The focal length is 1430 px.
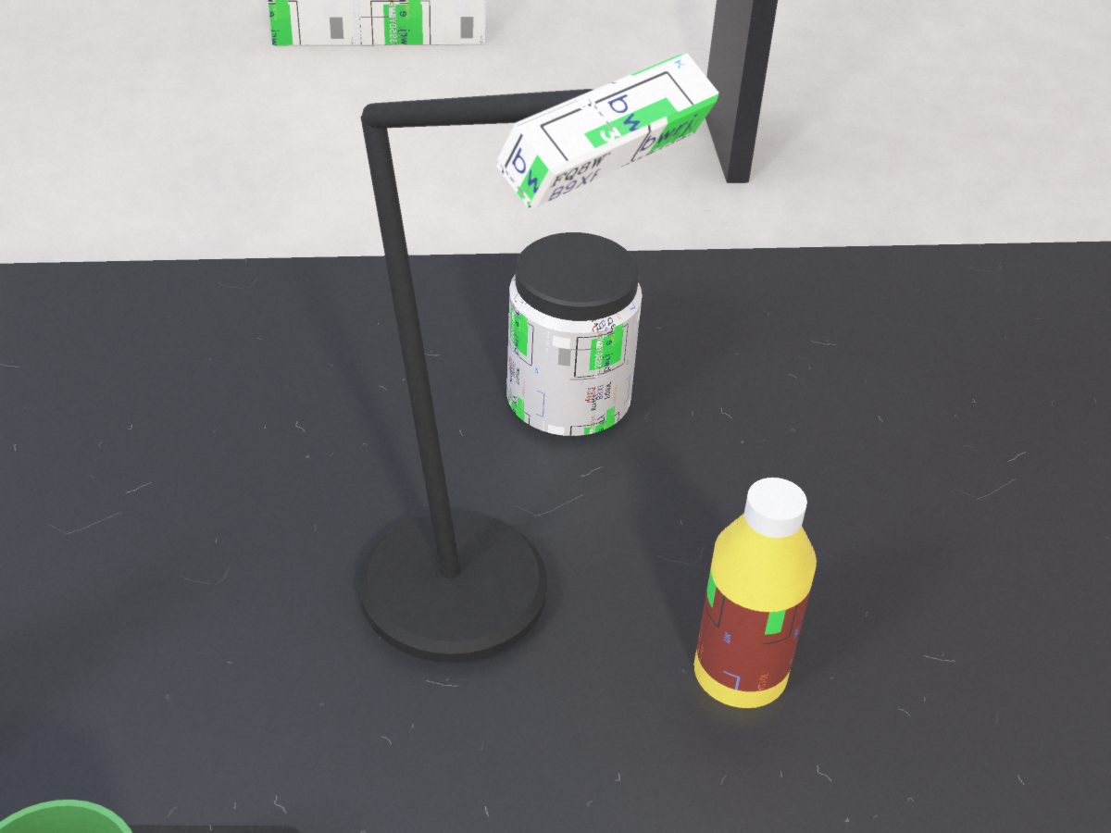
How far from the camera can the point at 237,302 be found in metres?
1.050

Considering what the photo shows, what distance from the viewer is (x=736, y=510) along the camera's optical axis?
915mm

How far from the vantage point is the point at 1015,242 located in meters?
2.244

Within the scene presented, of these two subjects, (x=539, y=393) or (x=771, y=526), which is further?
(x=539, y=393)

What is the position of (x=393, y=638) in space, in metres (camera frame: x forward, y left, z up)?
(0.810, 0.092, -0.126)

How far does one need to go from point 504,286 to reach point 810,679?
15.95 inches

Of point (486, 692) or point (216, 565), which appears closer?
point (486, 692)

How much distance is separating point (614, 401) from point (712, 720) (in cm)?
23.9

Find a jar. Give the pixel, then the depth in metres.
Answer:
(572,333), 0.892 metres

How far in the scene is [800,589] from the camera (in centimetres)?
74.1

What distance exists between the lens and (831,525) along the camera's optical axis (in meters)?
0.909

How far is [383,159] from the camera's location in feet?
2.272

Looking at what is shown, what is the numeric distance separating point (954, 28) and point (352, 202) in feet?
4.213

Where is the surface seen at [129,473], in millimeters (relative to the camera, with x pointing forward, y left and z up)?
(915, 273, -36)

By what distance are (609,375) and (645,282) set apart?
0.185 metres

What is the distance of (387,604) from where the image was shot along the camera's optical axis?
0.821 meters

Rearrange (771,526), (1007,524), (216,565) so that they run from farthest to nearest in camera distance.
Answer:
(1007,524) → (216,565) → (771,526)

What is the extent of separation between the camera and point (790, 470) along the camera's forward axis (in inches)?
37.18
